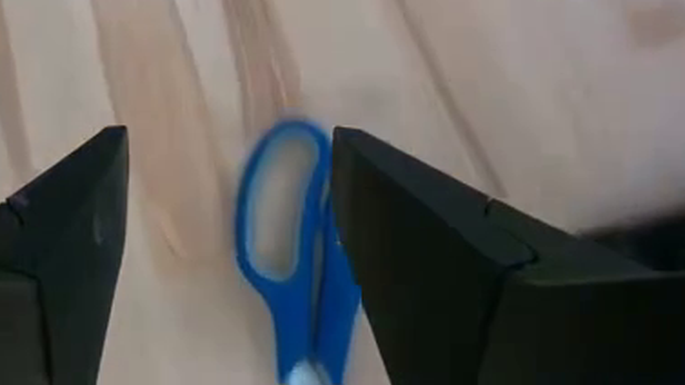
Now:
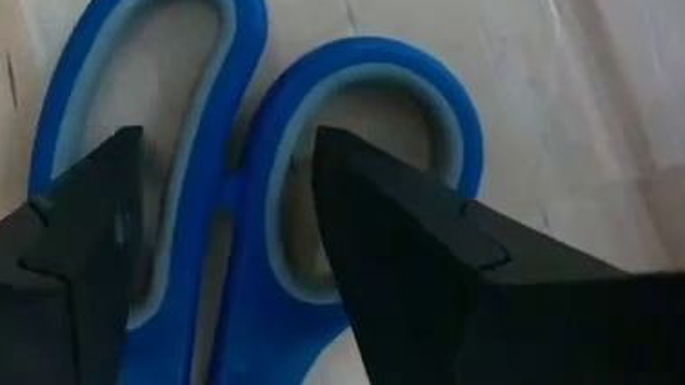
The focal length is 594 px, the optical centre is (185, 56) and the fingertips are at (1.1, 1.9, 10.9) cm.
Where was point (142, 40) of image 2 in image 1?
[279, 167]
